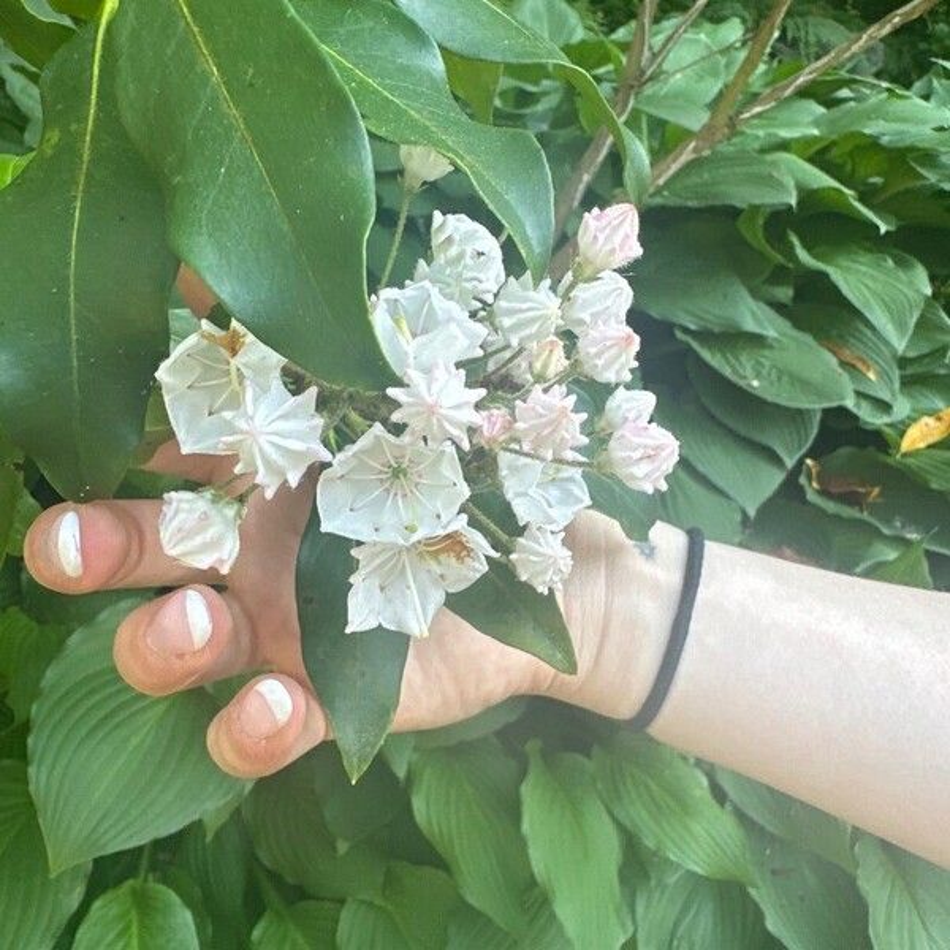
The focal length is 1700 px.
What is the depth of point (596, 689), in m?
0.52
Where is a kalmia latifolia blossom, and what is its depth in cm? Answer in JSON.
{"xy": [437, 426], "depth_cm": 36.6}
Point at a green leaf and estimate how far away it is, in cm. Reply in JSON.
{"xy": [341, 653], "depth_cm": 41.0}
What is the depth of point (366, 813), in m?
0.58
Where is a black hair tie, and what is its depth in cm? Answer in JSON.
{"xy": [675, 634], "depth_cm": 50.8}
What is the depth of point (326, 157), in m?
0.33
